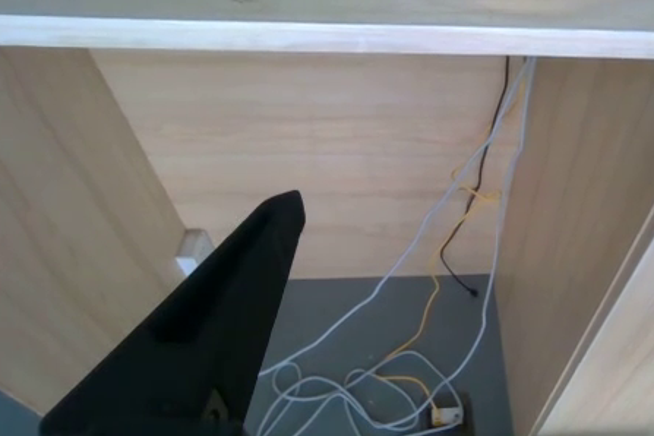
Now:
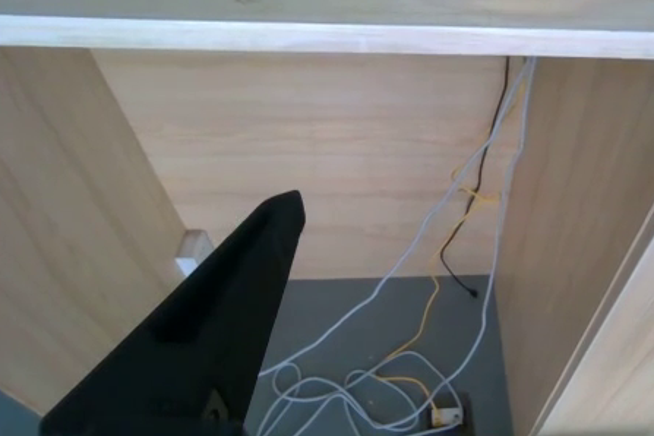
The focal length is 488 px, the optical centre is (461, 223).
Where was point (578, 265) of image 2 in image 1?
[579, 265]
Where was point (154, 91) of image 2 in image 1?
[153, 90]
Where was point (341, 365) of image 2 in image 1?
[341, 364]
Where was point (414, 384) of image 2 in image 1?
[415, 383]
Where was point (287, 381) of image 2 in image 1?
[287, 380]
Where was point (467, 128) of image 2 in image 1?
[467, 127]
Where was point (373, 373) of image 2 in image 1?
[373, 373]
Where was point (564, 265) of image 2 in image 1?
[564, 265]
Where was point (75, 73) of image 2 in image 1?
[74, 73]
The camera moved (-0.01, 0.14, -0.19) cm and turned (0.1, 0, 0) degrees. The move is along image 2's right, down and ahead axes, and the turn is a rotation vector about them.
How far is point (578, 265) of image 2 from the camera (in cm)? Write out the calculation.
Match in image 1: (579, 265)
Lens distortion: small
Corrected for the turn = (579, 265) rotated by (-0.1, 0, 0) degrees = (579, 266)
Disparity in x = 579 - 578 = 1 px, too small to triangulate
Estimated depth ≈ 64.7 cm
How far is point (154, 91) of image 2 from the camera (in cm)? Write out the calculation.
Match in image 1: (153, 90)
Lens distortion: small
Corrected for the turn = (153, 90) rotated by (-0.1, 0, 0) degrees = (153, 91)
Disparity in x = 153 - 154 = -1 px, too small to triangulate
Estimated depth ≈ 86.1 cm
